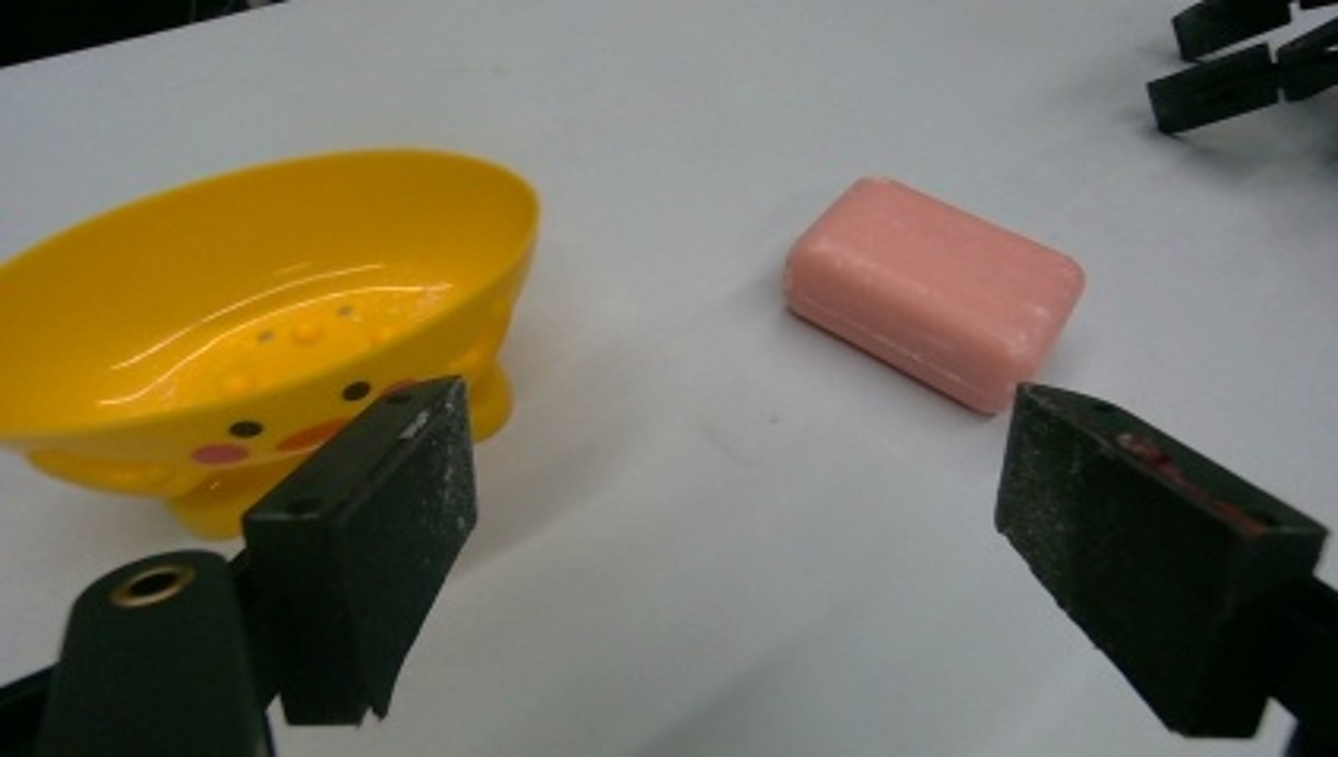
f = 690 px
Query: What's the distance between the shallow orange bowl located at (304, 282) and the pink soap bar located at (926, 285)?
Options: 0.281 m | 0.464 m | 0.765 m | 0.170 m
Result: 0.170 m
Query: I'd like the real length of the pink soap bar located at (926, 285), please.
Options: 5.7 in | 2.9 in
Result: 2.9 in
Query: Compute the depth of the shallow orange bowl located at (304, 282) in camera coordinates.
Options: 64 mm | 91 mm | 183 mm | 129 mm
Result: 183 mm
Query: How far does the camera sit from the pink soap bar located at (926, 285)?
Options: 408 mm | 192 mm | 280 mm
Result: 192 mm
